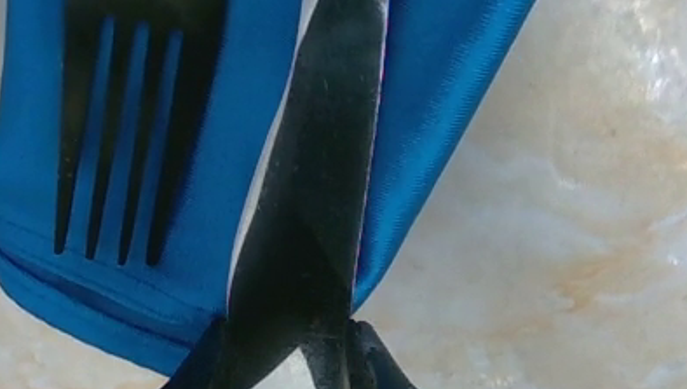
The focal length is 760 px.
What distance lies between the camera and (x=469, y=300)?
0.17 m

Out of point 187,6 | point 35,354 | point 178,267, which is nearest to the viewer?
point 187,6

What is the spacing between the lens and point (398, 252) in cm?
14.9

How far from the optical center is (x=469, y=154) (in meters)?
0.15

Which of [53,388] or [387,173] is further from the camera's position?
[53,388]

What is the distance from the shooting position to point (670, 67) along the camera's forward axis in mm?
134

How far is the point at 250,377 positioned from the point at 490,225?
0.189ft

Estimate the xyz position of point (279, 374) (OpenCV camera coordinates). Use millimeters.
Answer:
(-12, 33, 135)

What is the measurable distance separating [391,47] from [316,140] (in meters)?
0.02

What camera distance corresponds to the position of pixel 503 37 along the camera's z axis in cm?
12.6

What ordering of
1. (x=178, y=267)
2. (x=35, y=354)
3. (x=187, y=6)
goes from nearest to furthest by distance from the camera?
(x=187, y=6), (x=178, y=267), (x=35, y=354)

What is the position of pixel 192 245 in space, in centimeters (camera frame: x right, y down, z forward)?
(-3.1, 1.0, 15.1)

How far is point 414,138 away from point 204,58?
3.9 cm

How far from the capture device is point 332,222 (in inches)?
4.82

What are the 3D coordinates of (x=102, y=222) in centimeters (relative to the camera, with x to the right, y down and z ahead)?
(-4.9, 0.6, 15.1)

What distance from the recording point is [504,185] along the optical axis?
150 mm

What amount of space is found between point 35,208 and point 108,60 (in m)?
0.04

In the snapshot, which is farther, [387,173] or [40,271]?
[40,271]

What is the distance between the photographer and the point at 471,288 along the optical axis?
16.4cm

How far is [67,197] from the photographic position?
0.492 ft

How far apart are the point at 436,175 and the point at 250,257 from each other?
0.04 metres

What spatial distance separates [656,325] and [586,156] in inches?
1.74
